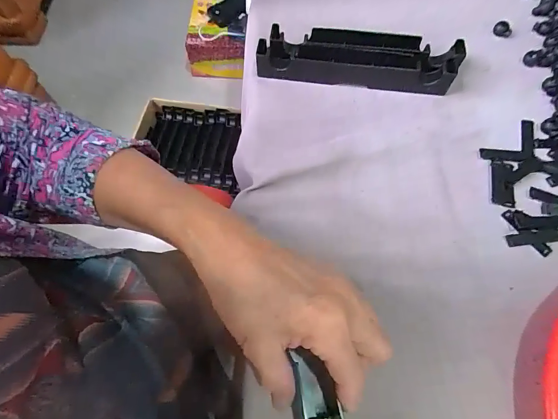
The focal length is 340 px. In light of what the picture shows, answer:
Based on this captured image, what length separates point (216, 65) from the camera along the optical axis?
3.430ft

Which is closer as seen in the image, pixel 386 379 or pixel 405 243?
pixel 386 379

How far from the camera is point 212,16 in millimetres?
1006

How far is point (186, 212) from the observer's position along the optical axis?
213mm

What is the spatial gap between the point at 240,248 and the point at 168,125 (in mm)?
676

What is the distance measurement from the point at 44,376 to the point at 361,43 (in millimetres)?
377

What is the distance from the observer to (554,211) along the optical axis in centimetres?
29.8

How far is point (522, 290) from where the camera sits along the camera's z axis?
0.270 metres

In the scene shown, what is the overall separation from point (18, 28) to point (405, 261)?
4.509 feet

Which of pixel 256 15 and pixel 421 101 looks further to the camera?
pixel 256 15

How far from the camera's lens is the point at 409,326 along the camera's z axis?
0.258 metres

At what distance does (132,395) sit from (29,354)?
7.8 cm

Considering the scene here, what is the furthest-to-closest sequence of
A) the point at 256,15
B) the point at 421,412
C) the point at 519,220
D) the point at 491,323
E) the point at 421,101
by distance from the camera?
the point at 256,15
the point at 421,101
the point at 519,220
the point at 491,323
the point at 421,412

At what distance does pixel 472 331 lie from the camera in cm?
25.8

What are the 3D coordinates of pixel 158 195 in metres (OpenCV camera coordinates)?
(-0.080, -0.009, 0.229)

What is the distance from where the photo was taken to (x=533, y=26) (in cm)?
40.3

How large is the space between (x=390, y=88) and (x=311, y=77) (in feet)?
0.274

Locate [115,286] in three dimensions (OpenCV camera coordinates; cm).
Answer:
(-14.3, 6.7, 30.0)

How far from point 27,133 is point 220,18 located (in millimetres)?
930

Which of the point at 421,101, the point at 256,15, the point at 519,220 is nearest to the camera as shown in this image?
the point at 519,220

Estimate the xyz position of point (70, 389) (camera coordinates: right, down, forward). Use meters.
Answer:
(-0.127, 0.110, 0.210)

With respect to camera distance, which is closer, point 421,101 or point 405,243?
point 405,243

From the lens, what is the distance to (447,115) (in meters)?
0.338
